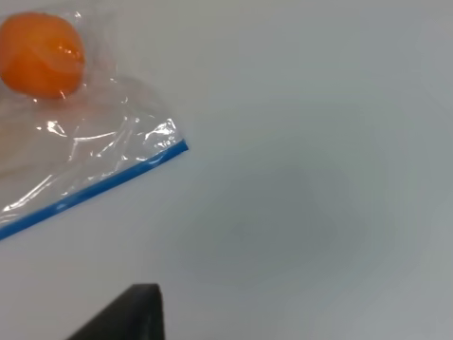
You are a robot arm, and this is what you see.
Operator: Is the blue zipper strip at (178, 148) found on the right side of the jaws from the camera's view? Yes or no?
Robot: No
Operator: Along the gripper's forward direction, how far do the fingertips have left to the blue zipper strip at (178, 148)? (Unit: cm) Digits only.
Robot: 36.8
